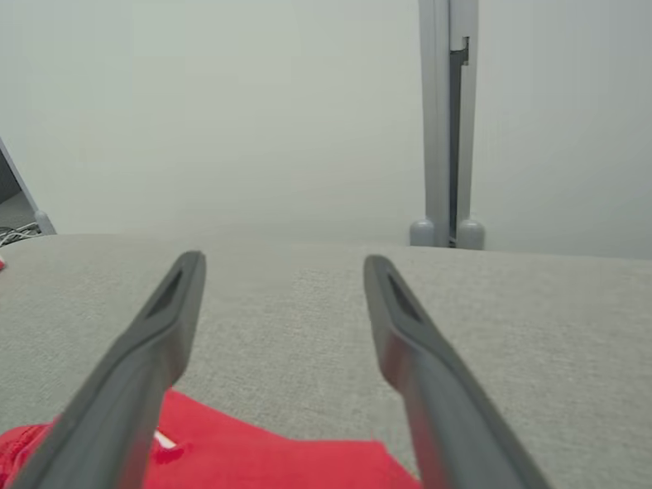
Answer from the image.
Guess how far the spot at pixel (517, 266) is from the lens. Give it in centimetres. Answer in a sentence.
Seen from the camera, the spot at pixel (517, 266) lies at a depth of 33.9cm.
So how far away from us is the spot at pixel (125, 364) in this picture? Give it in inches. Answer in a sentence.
Along the camera's viewing axis, the spot at pixel (125, 364) is 2.7in out.
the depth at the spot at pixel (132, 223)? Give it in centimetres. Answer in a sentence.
The z-distance from the camera to the spot at pixel (132, 223) is 89.9cm.
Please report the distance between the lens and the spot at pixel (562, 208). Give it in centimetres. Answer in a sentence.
The spot at pixel (562, 208) lies at roughly 58.6cm from the camera.
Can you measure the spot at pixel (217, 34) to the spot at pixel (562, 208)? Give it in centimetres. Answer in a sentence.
As the crow flies, the spot at pixel (217, 34) to the spot at pixel (562, 208) is 56.2cm.
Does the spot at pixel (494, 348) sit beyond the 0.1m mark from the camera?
yes
